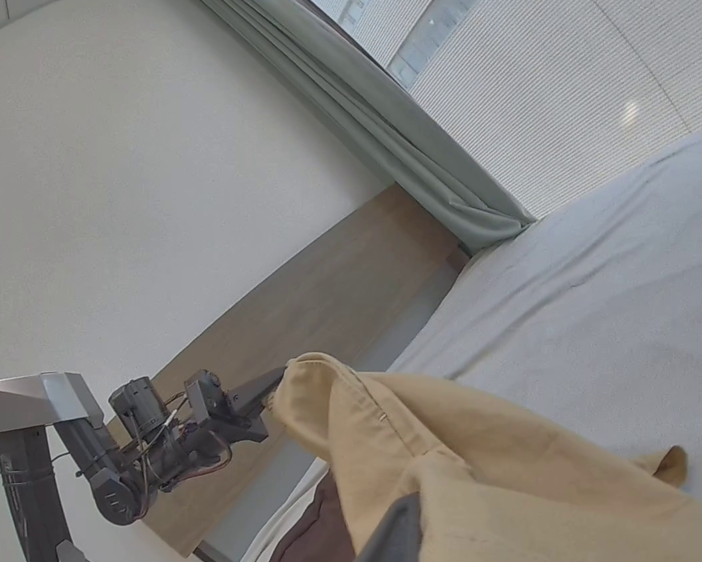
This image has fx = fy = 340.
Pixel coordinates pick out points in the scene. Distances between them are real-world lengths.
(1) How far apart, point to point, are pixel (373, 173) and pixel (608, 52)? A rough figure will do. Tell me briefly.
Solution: Looks like 1019 millimetres.
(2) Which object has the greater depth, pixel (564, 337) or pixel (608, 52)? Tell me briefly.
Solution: Pixel (608, 52), by depth.
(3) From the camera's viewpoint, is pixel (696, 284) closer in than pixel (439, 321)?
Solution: yes
